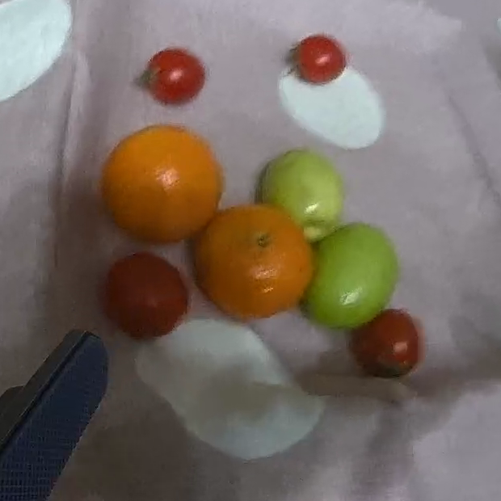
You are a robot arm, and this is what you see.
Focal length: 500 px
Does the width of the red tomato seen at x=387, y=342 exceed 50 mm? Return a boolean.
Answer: false
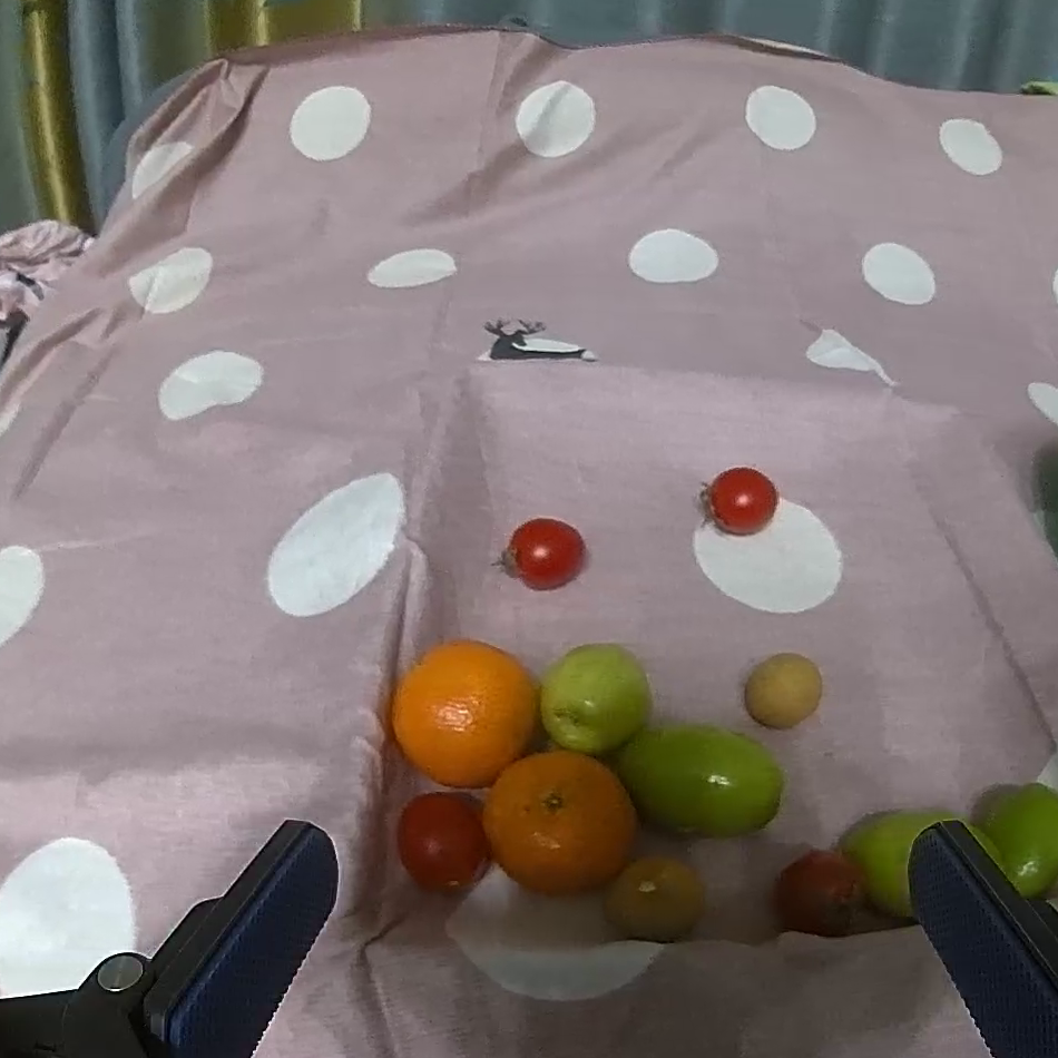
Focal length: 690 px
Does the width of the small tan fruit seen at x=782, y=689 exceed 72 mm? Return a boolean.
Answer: false
